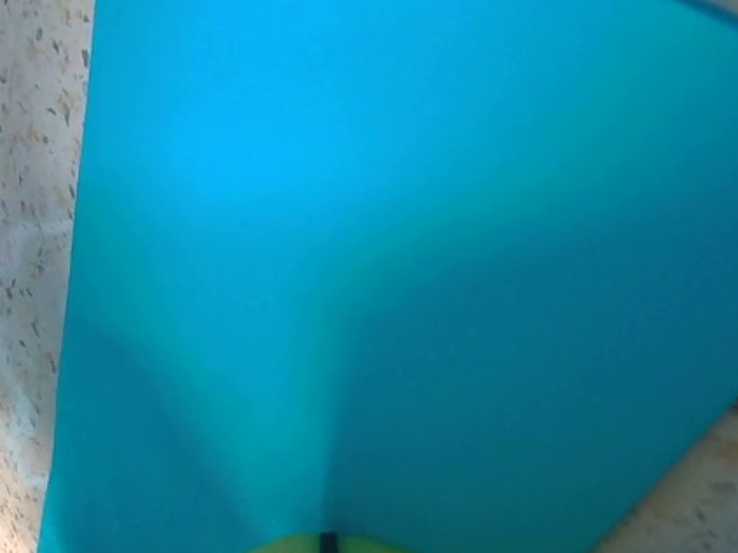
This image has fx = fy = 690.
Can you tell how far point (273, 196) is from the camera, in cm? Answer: About 8.5 centimeters.
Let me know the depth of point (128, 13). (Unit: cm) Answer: Point (128, 13) sits about 9.5 centimeters away.
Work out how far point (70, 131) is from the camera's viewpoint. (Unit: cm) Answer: I'd estimate 11.3 centimeters.
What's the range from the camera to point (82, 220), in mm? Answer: I'd say 117 millimeters.
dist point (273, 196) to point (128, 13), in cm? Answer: That's roughly 3.6 centimeters.
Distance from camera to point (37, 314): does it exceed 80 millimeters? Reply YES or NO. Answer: YES
